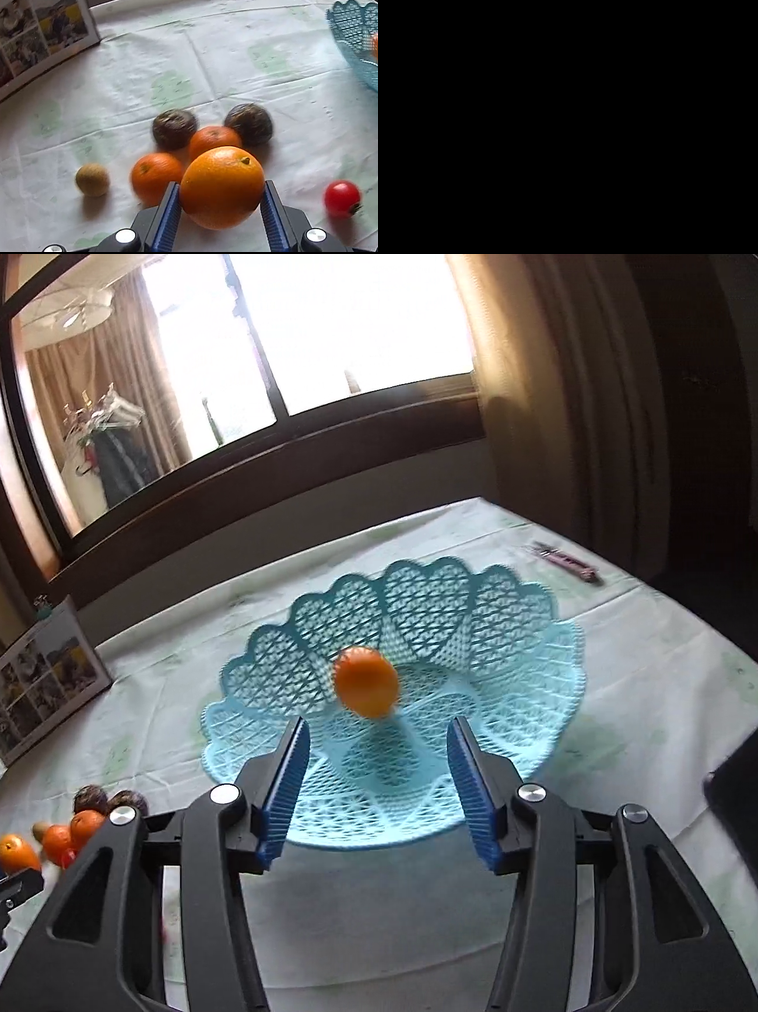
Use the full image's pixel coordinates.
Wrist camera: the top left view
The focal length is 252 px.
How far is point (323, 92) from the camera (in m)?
0.254
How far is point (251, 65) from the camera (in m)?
0.287
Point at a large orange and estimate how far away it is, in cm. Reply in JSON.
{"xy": [222, 187], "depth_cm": 10.0}
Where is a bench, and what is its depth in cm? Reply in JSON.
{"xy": [19, 222], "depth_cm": 15.9}
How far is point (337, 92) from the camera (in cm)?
25.3
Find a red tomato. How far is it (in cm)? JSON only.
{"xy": [342, 197], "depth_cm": 15.3}
